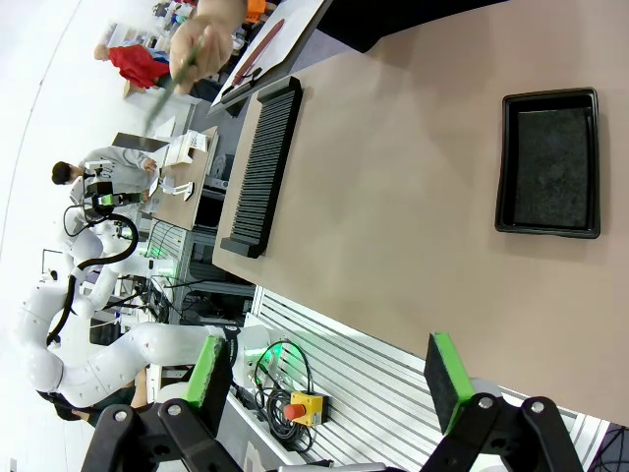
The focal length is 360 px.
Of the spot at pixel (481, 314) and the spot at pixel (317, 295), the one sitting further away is the spot at pixel (317, 295).
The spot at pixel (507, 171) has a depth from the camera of 400 millimetres.
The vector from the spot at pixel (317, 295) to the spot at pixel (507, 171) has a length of 425 millimetres.
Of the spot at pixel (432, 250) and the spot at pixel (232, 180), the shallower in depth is the spot at pixel (432, 250).
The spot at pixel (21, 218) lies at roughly 3457 millimetres from the camera.
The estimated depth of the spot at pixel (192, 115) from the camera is 4785 millimetres.
